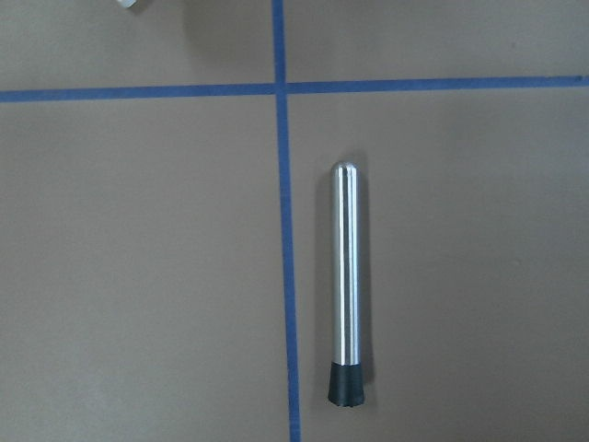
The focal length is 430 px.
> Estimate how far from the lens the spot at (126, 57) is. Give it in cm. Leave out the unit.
36.9
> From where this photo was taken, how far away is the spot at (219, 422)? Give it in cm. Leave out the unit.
38.8
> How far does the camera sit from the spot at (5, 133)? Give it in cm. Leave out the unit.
37.0
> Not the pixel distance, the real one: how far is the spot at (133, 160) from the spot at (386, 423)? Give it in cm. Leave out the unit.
32.7
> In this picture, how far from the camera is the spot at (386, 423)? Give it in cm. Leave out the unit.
39.1
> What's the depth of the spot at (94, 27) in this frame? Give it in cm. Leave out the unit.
36.7
